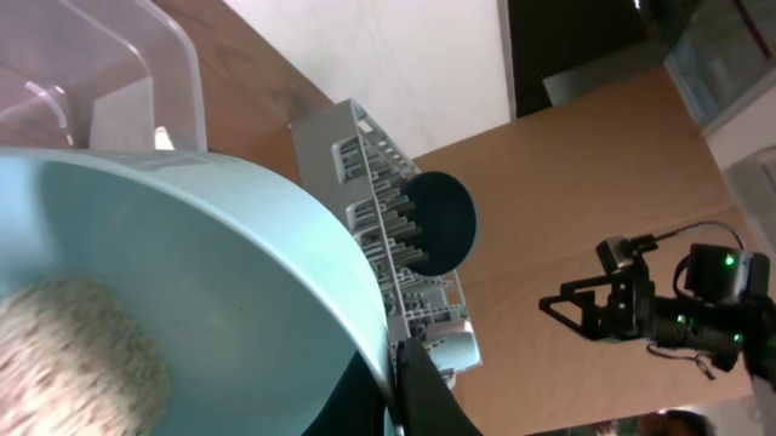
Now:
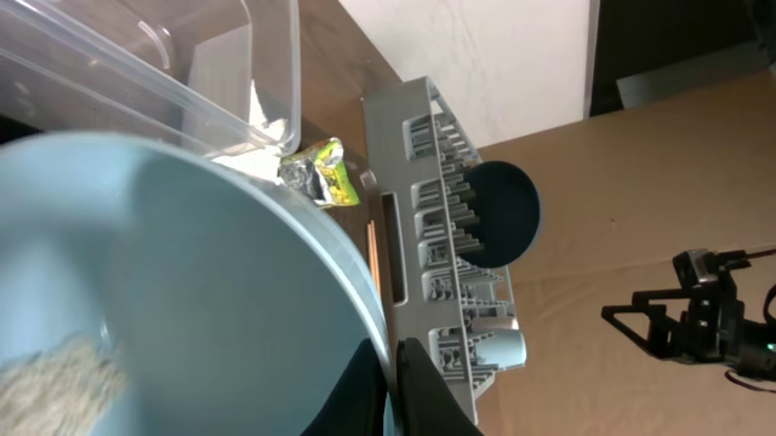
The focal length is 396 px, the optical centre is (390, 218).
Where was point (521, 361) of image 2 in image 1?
[477, 361]
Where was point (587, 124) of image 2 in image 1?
[515, 125]
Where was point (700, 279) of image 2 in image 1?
[618, 264]
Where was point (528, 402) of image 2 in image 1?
[490, 398]
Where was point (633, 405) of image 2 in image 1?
[585, 385]
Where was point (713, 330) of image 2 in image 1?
[630, 310]
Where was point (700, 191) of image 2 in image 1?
[619, 180]
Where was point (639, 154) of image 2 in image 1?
[563, 150]
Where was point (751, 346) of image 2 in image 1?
[664, 321]
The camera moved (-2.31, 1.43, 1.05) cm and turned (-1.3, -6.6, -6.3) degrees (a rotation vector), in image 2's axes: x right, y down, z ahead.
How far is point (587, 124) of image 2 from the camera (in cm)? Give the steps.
In image 1: (515, 125)
Lens distortion: small
Corrected for the turn = (515, 125) rotated by (1.3, 6.6, 6.3) degrees = (579, 129)
Shift in x = 579 - 587 = -8 px, too small to triangulate
Estimated depth ~ 104.7 cm
